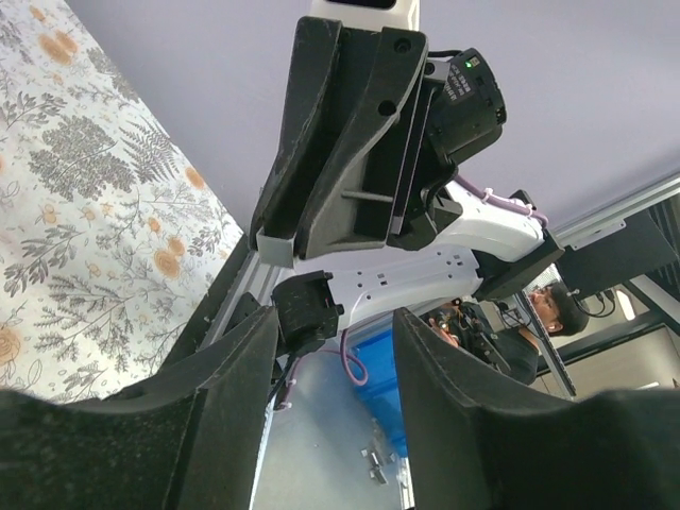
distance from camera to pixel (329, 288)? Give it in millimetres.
It's roughly 496 mm from the lens.
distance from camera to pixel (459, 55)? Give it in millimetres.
It's roughly 269 mm from the lens.
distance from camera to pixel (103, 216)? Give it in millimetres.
It's roughly 452 mm from the lens.
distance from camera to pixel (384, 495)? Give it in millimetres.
It's roughly 714 mm from the lens.
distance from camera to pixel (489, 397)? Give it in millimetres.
It's roughly 68 mm from the lens.
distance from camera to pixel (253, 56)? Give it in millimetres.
It's roughly 679 mm from the lens.
